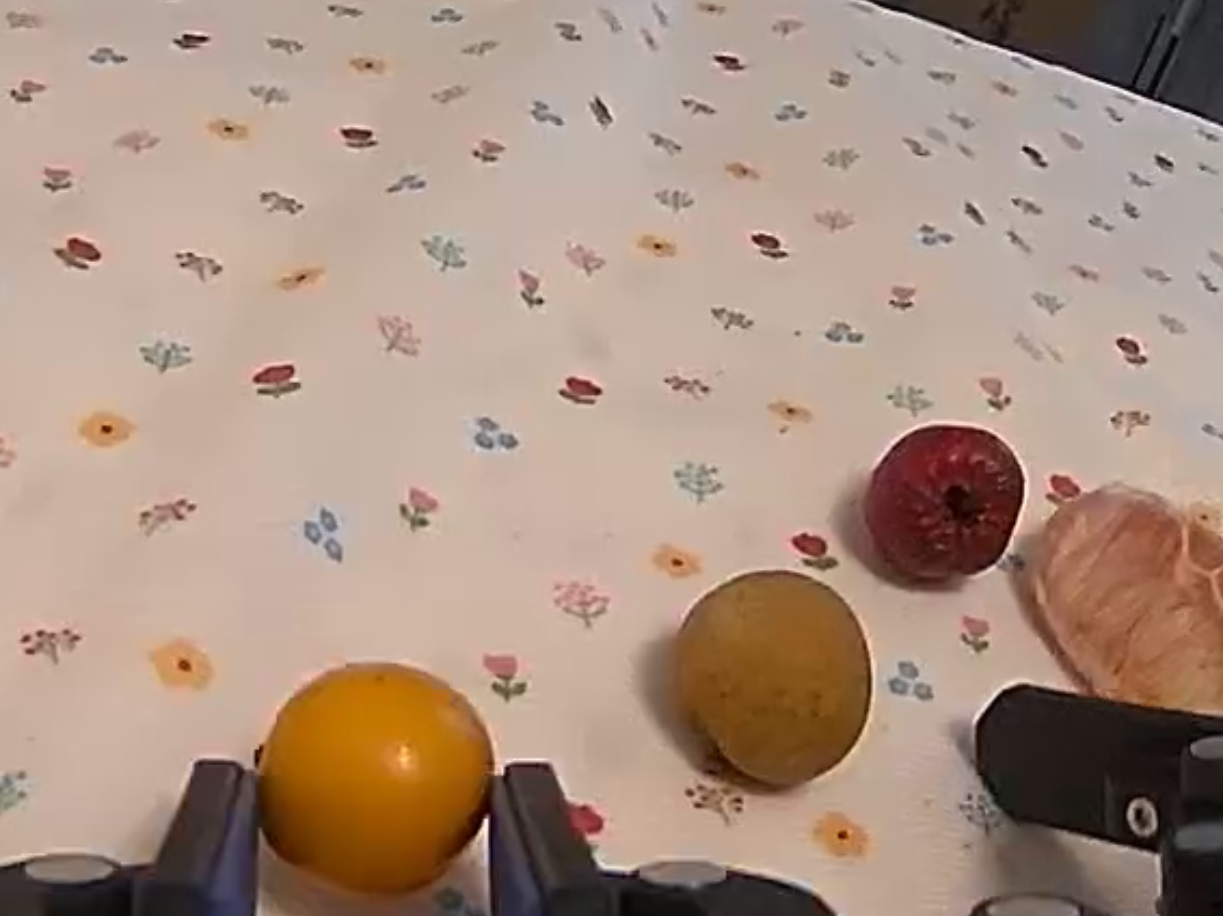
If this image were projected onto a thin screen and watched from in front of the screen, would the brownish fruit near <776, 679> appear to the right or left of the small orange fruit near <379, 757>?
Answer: right
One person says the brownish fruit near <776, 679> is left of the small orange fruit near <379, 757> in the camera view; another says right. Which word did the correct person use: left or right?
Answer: right
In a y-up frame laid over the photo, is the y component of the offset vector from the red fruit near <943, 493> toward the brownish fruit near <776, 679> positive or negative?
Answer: negative
